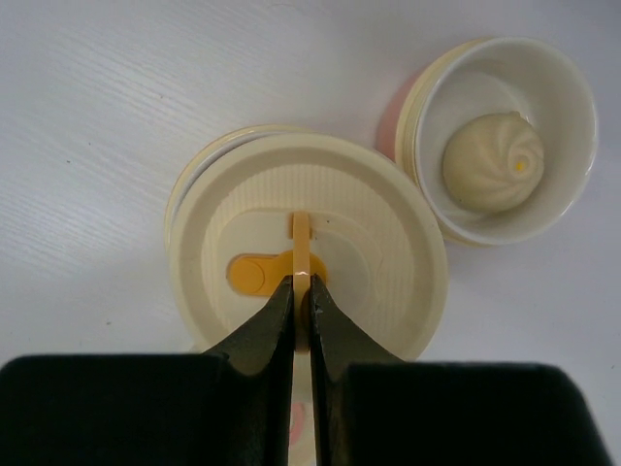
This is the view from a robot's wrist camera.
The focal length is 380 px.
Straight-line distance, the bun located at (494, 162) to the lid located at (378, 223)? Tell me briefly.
approx 10.0cm
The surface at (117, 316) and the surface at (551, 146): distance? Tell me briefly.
Around 28.8cm, point to point.
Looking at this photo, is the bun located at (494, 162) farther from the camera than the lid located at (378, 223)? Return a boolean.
True
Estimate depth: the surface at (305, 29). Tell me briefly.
Roughly 22.4cm.
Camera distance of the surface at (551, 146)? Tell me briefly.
Roughly 22.9cm.
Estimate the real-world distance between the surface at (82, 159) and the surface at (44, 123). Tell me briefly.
Approximately 2.7cm.
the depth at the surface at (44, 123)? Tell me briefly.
Roughly 21.0cm from the viewpoint.
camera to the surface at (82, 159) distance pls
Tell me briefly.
It's roughly 21.7cm from the lens.
